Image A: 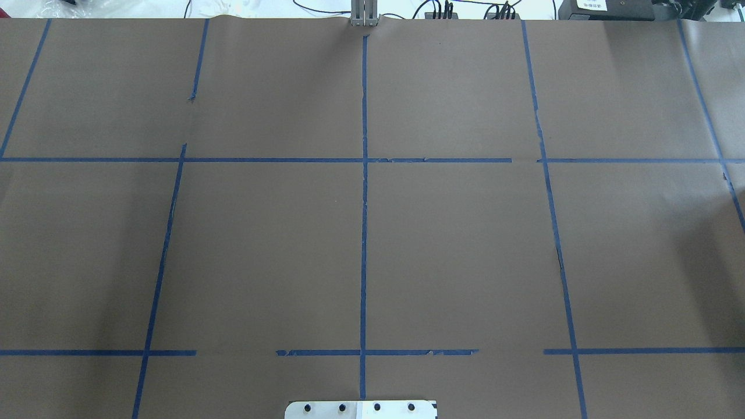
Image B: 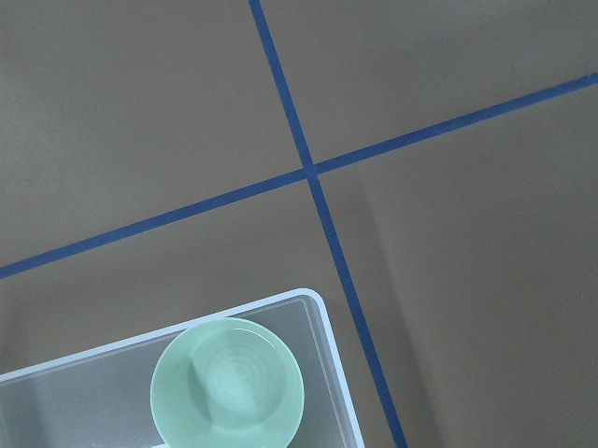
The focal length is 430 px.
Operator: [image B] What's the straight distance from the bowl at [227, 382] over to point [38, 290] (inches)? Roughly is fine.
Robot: 7 inches.
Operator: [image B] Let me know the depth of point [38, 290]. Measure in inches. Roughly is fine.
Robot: 15 inches.
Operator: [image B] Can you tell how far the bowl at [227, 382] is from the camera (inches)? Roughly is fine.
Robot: 15 inches.
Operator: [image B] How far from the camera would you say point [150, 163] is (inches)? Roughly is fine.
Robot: 16 inches.
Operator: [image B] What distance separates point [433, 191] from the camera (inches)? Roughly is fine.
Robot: 15 inches.
